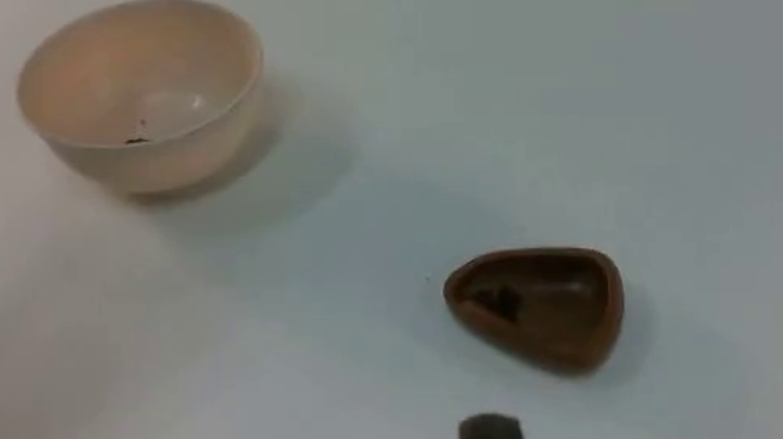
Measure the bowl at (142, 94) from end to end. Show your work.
True size ≈ 14.0 cm
Endpoints: (16, 97), (261, 97)
Apparent size = 261 - 16 = 245 px
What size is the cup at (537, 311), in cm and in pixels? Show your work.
True size ≈ 8.9 cm
Endpoints: (451, 311), (623, 311)
Apparent size = 623 - 451 = 172 px
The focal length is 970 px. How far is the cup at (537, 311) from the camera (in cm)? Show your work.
Depth = focal length * true size / apparent size = 970 * 8.9 / 172 = 50.2 cm
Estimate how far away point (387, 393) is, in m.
0.50
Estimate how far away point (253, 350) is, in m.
0.52
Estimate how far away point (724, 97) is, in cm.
64.9
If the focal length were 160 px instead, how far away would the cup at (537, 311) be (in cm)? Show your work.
Depth = focal length * true size / apparent size = 160 * 8.9 / 172 = 8.3 cm
